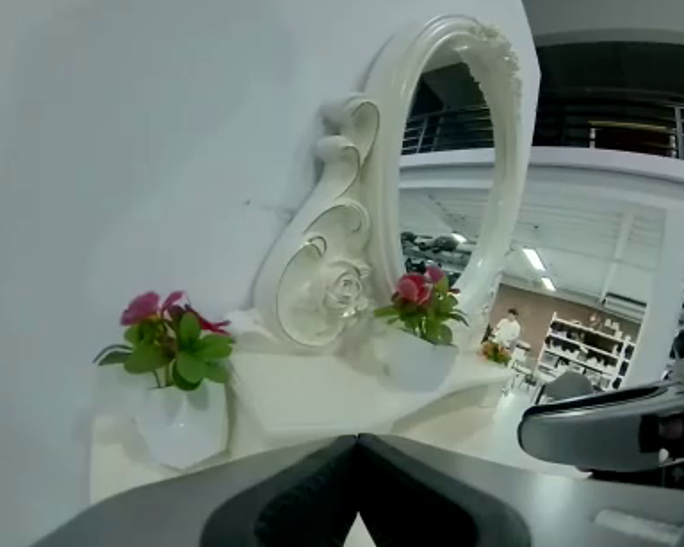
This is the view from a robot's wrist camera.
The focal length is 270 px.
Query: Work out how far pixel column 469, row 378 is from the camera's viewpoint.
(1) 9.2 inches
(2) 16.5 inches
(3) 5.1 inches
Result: (2)
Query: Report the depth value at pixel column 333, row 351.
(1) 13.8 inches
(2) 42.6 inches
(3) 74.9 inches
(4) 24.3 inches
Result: (1)
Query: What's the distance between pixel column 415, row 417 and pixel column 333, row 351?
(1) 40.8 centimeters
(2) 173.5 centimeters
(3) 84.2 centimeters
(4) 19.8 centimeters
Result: (4)
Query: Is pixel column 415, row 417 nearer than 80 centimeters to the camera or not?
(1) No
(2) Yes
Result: (2)
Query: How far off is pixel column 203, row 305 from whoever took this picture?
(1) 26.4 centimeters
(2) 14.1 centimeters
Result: (1)
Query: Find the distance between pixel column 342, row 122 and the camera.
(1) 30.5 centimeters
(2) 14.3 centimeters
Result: (1)
